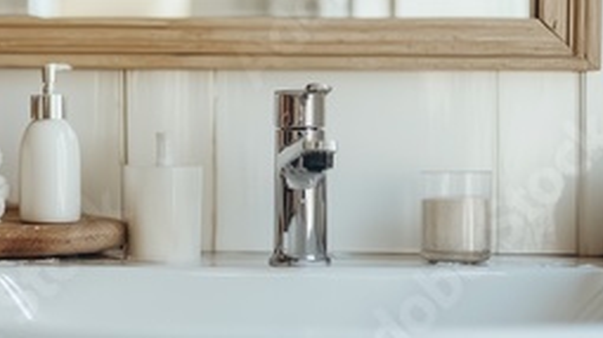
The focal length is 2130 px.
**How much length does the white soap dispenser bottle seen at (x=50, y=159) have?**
~0.18m

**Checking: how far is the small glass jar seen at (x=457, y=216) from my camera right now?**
~2.43m

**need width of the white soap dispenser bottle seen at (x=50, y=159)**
~0.07m

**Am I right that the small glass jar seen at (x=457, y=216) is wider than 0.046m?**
yep

